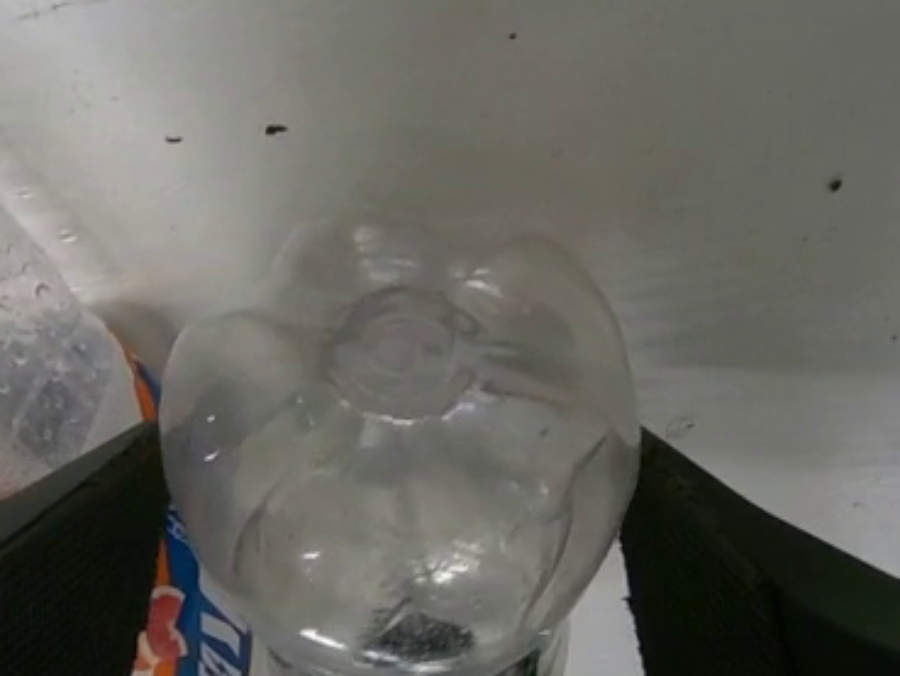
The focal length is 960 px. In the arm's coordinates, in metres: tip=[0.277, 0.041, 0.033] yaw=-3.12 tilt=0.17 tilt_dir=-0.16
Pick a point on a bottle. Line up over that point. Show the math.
Bottle: pixel (401, 435)
Going straight down, the gripper lands at: (391, 445)
Offset right in the image ≈ 0.005 m
Offset up in the image ≈ 0.025 m
Image right, in the arm's axes = (cos(yaw), sin(yaw)) = (cos(-3.12), sin(-3.12)) = (-1.000, -0.022)
Image up, in the arm's axes = (-sin(yaw), cos(yaw)) = (0.022, -1.000)
Move = offset right × image right + offset up × image up = 0.005 × (-1.000, -0.022) + 0.025 × (0.022, -1.000) = (-0.004, -0.025) m
Goal = tip + move = (0.277, 0.041) + (-0.004, -0.025) = (0.273, 0.016) m
Distance to move = √((-0.004)² + (-0.025)²) = 0.025 m
Lined up to begin with (within 0.02 m)? 0.025 ≥ 0.02, so no
